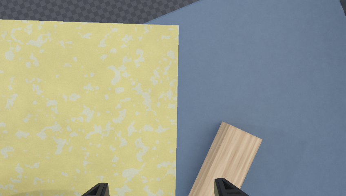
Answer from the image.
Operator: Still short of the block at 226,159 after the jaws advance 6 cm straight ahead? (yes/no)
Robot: yes
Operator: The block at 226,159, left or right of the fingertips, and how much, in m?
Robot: Close to 0.058 m to the right.
